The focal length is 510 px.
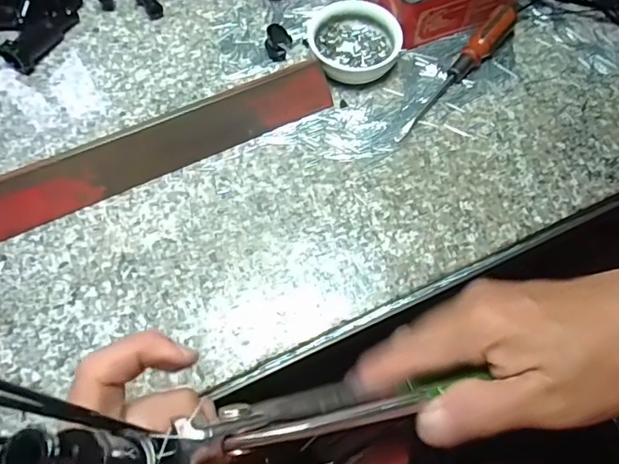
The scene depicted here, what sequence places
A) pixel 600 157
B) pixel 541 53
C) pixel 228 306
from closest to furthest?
pixel 228 306
pixel 600 157
pixel 541 53

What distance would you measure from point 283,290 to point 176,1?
0.922 ft

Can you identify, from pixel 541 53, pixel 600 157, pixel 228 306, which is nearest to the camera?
pixel 228 306

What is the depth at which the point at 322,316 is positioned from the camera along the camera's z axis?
12.73 inches

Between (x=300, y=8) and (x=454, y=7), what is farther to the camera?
(x=300, y=8)

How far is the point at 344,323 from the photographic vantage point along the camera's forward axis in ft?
1.059

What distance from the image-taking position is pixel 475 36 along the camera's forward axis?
0.398 meters

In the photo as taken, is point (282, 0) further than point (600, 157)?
Yes

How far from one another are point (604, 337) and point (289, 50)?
1.039ft

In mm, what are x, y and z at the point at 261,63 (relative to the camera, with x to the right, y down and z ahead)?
(-39, -137, 411)

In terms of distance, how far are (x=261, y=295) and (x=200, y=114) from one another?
0.133m

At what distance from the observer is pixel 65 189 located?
347 mm

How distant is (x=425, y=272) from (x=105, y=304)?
204 millimetres

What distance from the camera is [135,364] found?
0.207 metres

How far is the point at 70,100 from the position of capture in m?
0.399

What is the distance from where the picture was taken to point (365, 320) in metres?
0.326

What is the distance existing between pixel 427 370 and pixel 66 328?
0.220 m

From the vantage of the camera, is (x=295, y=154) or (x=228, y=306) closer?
(x=228, y=306)

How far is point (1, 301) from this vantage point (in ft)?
1.089

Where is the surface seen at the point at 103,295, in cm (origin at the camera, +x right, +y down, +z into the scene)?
(-12.8, 3.9, 33.2)

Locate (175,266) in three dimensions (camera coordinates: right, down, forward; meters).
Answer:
(-0.086, 0.022, 0.340)

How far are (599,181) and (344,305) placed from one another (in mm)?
211

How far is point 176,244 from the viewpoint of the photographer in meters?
0.347
